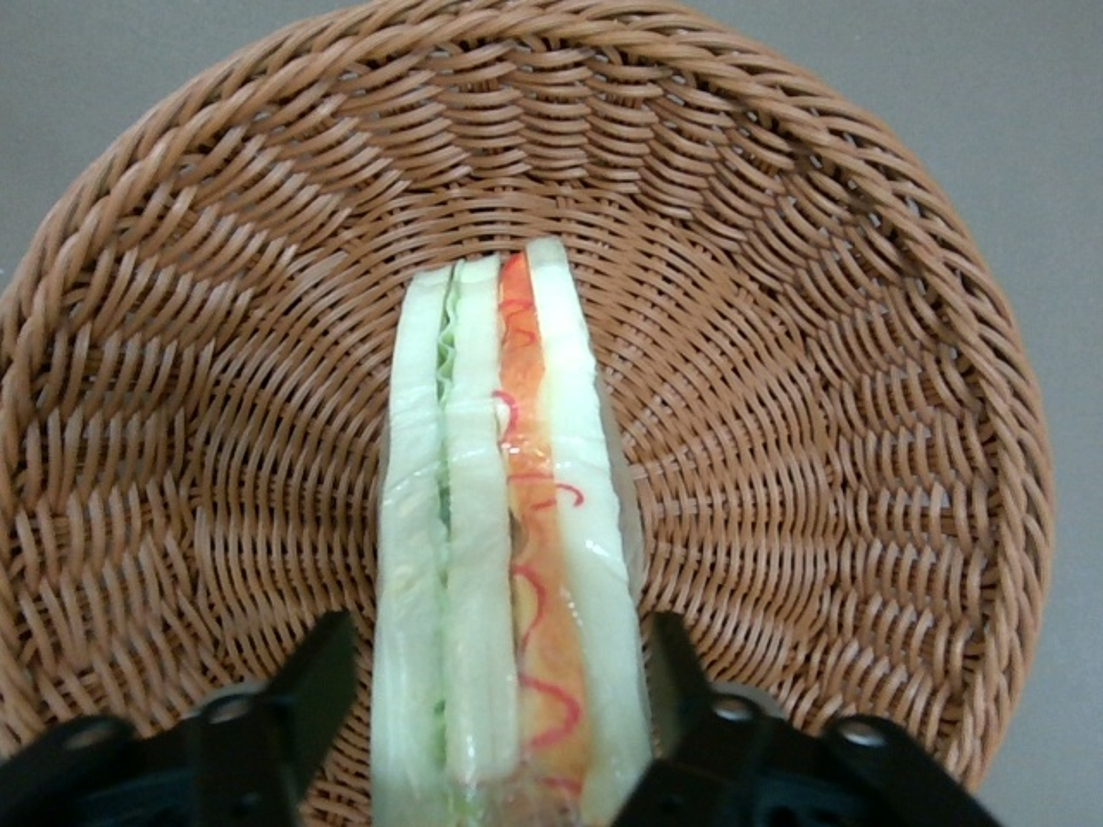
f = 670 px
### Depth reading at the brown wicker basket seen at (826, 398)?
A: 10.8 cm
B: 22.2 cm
B

